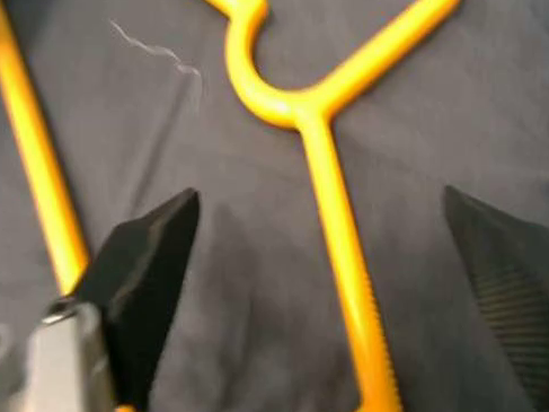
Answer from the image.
[request] What's the depth of the surface at [34, 163] in this frame? Report lengths in mm. Tell me briefly.
[reply] About 155mm.
[request] how far between the surface at [409, 331] and the surface at [34, 163]
Report lengths in mm. Tell me briefly.
[reply] The distance is about 158mm.
[request] What's the camera's distance to the surface at [410, 115]? Report lengths in mm. Tell me briefly.
[reply] Its depth is about 156mm.
[request] How far does the surface at [426, 193] lie from the point of view of this shot? Report lengths in mm. Tell me briefly.
[reply] Estimated at 146mm.
[request] What is the distance between the surface at [426, 51] and the surface at [291, 287], measured point to point? Report lengths in mm. Tell me briefly.
[reply] Roughly 103mm.
